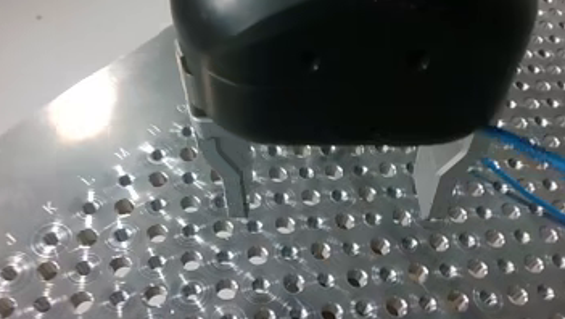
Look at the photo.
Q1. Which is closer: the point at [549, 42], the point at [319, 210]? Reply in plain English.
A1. Between the point at [549, 42] and the point at [319, 210], the one closer to the camera is the point at [319, 210].

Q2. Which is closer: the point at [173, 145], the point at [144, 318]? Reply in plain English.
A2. Between the point at [173, 145] and the point at [144, 318], the one closer to the camera is the point at [144, 318].

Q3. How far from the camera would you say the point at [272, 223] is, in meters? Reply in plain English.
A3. The photo places the point at [272, 223] at a depth of 0.22 m.

